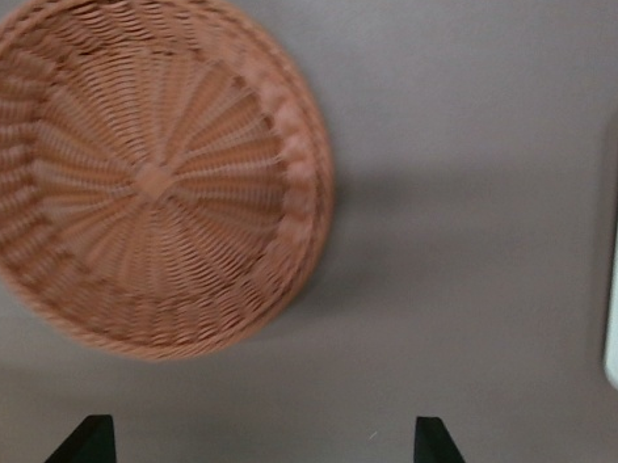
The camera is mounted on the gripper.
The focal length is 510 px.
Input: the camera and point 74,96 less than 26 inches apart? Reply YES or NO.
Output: YES
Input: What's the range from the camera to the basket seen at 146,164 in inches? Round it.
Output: Roughly 17 inches.
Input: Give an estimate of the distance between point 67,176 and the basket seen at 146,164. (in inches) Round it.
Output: Somewhere around 3 inches.
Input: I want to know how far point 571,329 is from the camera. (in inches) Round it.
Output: The camera is 18 inches from point 571,329.
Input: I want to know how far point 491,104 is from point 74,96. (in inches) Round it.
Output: That's roughly 13 inches.
